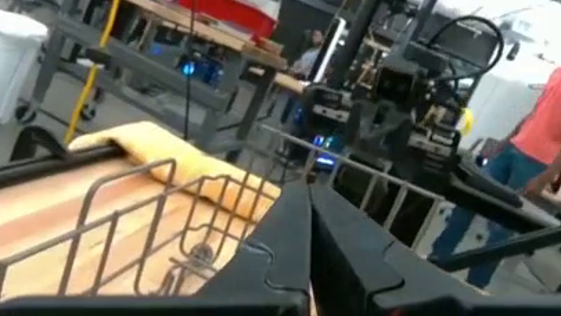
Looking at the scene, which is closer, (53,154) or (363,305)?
(363,305)

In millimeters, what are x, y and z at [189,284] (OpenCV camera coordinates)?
(-96, 132, 477)

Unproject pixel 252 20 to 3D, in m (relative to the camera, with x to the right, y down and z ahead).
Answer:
(-0.160, -0.792, 2.527)

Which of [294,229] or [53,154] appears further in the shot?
[53,154]

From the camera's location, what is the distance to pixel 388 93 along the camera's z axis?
559 millimetres

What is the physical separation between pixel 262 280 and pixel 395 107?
0.516 m

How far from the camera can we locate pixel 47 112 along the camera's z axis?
2960 millimetres

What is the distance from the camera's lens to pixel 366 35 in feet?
4.207

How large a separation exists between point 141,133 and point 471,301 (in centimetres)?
75.4

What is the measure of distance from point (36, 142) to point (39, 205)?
0.451ft

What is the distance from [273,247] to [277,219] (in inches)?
0.46

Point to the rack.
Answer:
[136,243]

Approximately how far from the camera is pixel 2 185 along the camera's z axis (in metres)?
0.481

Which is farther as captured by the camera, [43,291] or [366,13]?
[366,13]

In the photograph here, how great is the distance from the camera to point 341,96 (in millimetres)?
577

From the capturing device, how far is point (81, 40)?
8.216ft

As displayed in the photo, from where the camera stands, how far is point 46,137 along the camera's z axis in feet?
1.907

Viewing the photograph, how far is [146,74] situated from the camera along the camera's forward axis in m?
2.355
